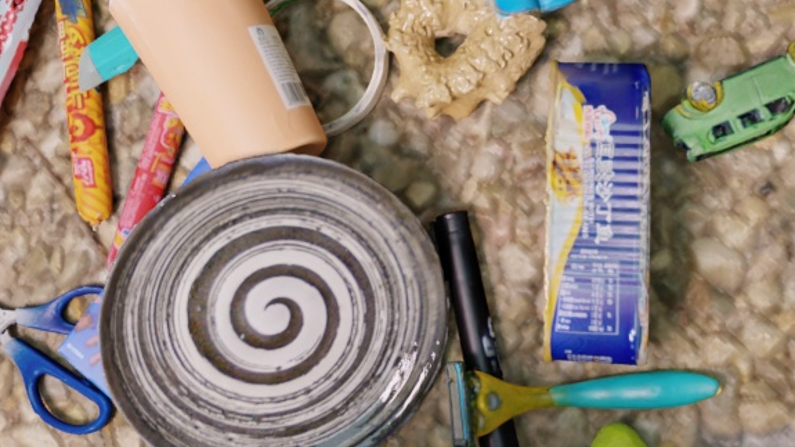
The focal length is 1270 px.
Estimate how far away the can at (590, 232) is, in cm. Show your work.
Edge pixels: (601, 62), (596, 362)
True size ≈ 14.6 cm
Size in the image = √((601 - 596)² + (362 - 62)²) = 300 px
Depth = focal length × true size / size in the image = 1270 × 14.6 / 300 = 61.8 cm
